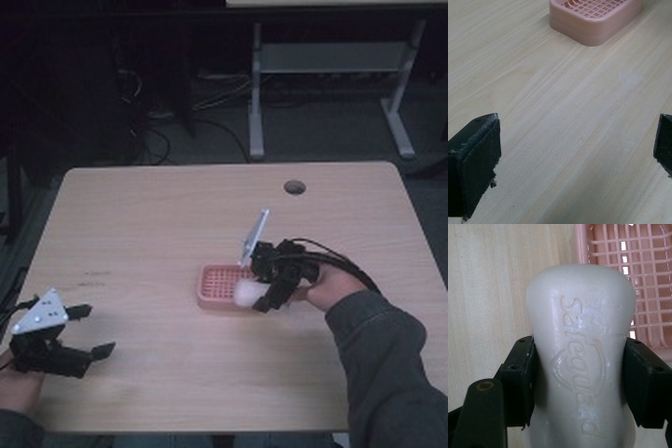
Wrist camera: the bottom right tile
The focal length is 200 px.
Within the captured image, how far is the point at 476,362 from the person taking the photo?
0.171m

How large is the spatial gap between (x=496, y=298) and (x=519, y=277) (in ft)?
0.088

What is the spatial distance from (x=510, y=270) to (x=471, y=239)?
1.76 inches

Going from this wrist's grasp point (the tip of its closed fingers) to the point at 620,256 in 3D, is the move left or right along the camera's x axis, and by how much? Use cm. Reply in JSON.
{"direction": "right", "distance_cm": 4.2}

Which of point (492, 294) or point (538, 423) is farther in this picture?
point (492, 294)

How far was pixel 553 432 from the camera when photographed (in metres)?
0.073

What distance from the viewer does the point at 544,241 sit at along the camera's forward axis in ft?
0.574

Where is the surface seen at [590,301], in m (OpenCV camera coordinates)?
(0.011, -0.013, 0.073)

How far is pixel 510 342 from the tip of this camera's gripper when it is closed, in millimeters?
77

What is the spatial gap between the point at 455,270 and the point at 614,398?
17.0 cm

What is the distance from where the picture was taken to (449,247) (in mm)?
176

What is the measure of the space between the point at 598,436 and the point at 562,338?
3.6 centimetres

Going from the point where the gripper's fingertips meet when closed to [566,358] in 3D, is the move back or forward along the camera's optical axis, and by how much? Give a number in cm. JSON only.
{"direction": "back", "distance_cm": 4.0}

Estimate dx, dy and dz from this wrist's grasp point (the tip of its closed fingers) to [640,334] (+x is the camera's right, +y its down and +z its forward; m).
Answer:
(0.057, -0.008, 0.050)

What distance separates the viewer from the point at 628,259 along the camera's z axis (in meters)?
0.166

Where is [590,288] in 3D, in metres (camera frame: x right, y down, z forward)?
(0.011, -0.017, 0.073)

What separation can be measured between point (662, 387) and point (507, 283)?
5.77 inches

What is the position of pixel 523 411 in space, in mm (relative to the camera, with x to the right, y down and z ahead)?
(-13, 26, 71)

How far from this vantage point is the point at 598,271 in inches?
3.04

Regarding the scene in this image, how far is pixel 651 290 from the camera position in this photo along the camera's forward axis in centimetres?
16.2

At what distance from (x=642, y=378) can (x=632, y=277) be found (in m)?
0.117

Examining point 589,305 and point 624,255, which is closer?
point 589,305

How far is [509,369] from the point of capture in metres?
0.068

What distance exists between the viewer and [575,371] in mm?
72

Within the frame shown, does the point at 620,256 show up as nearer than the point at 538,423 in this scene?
No
